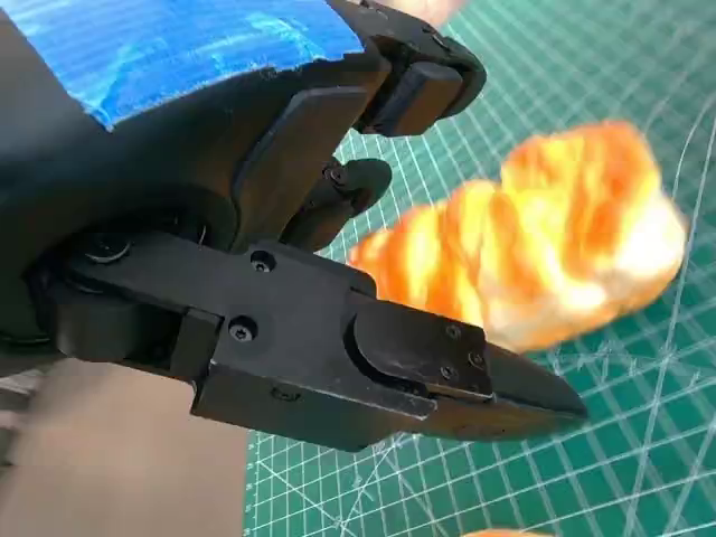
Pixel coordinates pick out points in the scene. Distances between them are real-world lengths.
pixel (176, 303) distance from pixel (691, 149) - 169 millimetres
less depth (pixel (691, 149) vs pixel (364, 474)) - Pixel (691, 149)
closer to viewer pixel (674, 196) vs pixel (262, 482) - Pixel (674, 196)
